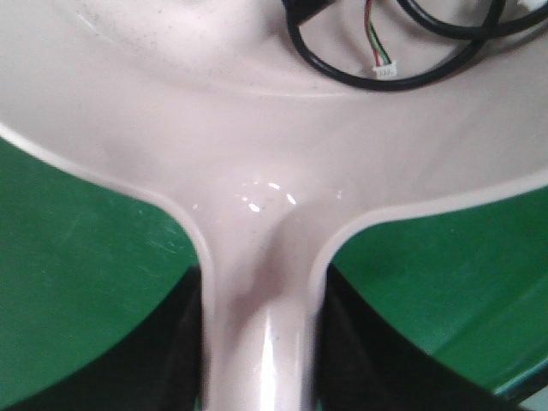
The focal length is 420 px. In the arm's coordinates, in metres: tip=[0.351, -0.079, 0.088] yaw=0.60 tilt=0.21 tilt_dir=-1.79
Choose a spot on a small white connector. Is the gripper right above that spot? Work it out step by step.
Small white connector: pixel (385, 72)
Going straight down, the gripper lands at: (263, 291)
Gap right in the picture ≈ 0.032 m
Gap up in the picture ≈ 0.049 m
Picture right, in the arm's axes = (cos(yaw), sin(yaw)) = (cos(0.60), sin(0.60)) = (0.825, 0.565)
Picture up, in the arm's axes = (-sin(yaw), cos(yaw)) = (-0.565, 0.825)
Move = gap right × picture right + gap up × picture up = 0.032 × (0.825, 0.565) + 0.049 × (-0.565, 0.825) = (-0.001, 0.059) m
New position = tip + move = (0.351, -0.079) + (-0.001, 0.059) = (0.350, -0.020) m
Distance to move = √((-0.001)² + 0.059²) = 0.059 m
Lined up (within 0.02 m)? 0.059 ≥ 0.02, so no
